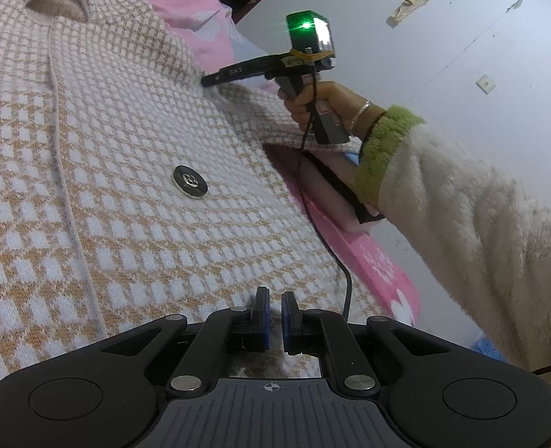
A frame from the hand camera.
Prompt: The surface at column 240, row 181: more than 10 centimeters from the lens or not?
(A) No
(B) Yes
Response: B

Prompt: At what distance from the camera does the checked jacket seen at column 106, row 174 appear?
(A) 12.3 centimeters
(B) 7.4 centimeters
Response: A

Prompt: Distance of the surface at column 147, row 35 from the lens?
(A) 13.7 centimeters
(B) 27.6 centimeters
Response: B

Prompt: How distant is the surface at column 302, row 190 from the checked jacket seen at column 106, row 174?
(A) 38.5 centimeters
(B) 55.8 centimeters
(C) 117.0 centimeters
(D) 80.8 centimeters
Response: A

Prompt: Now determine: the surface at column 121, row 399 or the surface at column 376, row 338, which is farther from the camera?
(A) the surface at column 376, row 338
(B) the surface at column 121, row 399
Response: A

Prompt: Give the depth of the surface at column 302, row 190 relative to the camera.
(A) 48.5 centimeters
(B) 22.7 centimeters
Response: A

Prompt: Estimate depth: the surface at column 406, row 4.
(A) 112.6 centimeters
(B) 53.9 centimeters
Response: A

